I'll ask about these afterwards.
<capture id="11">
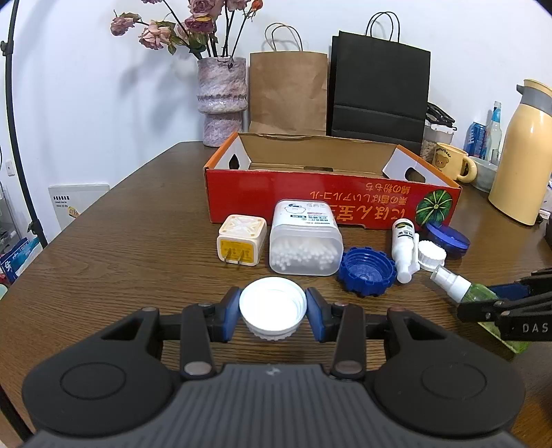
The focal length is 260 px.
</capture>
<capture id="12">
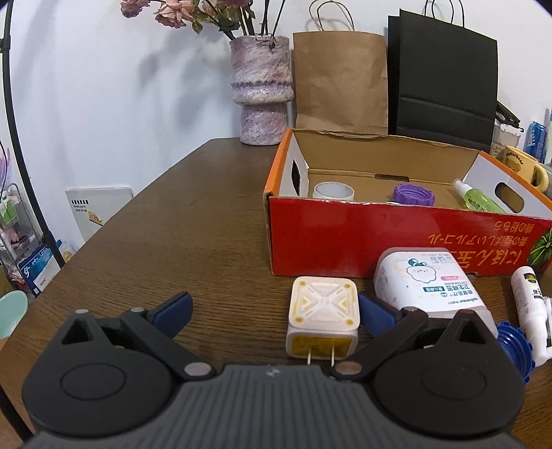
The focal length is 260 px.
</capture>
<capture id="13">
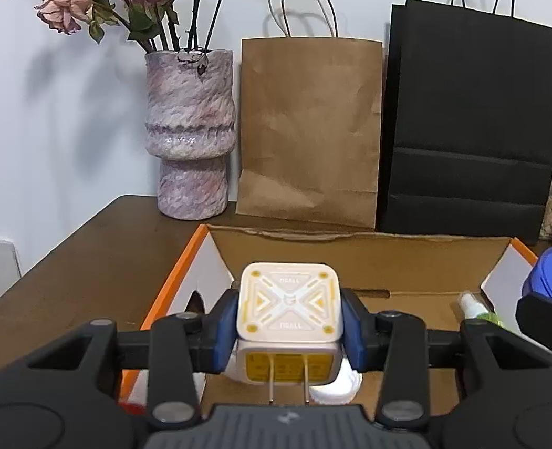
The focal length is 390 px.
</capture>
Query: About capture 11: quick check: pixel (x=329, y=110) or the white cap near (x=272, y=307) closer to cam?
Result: That would be the white cap near (x=272, y=307).
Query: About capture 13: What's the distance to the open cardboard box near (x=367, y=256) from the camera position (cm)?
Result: The depth is 39.1 cm.
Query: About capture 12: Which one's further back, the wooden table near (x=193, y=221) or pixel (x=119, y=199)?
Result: Pixel (x=119, y=199), I'd say.
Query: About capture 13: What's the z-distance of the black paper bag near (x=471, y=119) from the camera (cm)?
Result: It's roughly 46.7 cm from the lens.
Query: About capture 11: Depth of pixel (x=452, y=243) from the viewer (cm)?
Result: Pixel (x=452, y=243) sits about 25.0 cm away.
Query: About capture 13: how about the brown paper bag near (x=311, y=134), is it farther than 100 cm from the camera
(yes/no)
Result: No.
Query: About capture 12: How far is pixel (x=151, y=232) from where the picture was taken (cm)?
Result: Depth: 27.1 cm.
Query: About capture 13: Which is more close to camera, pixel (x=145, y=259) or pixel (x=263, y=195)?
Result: Pixel (x=145, y=259) is closer to the camera.
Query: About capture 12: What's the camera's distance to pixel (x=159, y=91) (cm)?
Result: It's about 60.4 cm away.
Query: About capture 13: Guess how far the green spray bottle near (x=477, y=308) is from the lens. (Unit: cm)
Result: The camera is 33.1 cm from the green spray bottle near (x=477, y=308).
